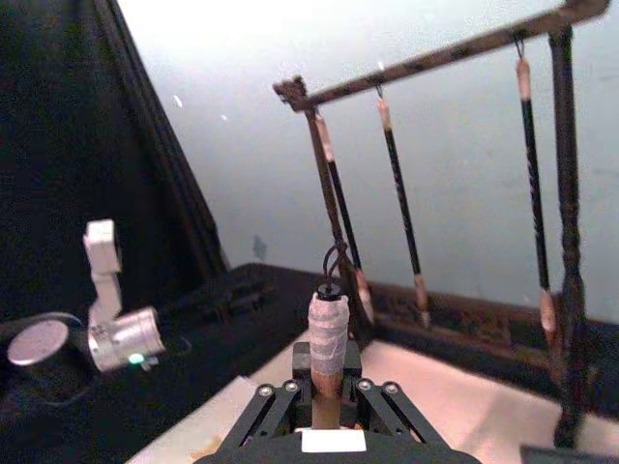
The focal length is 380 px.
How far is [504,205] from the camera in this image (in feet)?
1.606

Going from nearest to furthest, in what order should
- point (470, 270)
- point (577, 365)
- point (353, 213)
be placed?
point (577, 365)
point (470, 270)
point (353, 213)

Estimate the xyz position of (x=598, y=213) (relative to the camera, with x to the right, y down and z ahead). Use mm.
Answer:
(323, -21, 419)

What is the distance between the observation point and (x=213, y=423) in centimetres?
47.5

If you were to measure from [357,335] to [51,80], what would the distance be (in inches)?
35.75

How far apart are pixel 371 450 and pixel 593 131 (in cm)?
44.1

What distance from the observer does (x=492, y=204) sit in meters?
0.499

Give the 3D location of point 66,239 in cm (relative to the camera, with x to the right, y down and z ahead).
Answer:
(-57.6, 1.6, 90.3)

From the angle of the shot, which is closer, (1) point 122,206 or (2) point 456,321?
(2) point 456,321

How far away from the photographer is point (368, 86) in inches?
14.54

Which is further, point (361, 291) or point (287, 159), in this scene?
point (287, 159)

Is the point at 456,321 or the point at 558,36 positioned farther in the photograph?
the point at 456,321

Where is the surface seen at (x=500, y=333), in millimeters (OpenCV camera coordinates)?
(191, 100, 374)

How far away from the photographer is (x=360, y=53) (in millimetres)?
548

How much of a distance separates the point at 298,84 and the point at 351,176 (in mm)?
247

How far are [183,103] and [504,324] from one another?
882mm

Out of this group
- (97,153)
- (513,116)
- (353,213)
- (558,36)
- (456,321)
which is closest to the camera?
(558,36)

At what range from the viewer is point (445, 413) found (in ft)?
1.295

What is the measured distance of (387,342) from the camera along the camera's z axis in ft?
1.752

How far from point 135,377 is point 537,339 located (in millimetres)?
601

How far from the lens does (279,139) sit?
0.758 metres

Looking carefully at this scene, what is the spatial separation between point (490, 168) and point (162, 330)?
45.6 cm

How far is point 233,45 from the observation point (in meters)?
0.738
